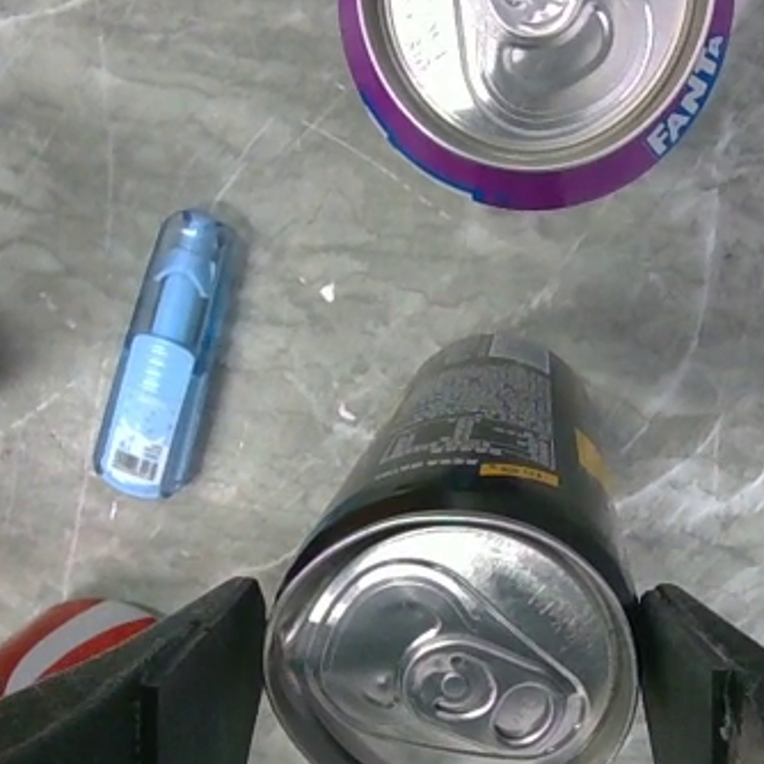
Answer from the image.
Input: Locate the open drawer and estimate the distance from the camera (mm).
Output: not visible
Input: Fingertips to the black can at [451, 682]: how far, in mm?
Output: 21 mm
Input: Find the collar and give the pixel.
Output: not in view
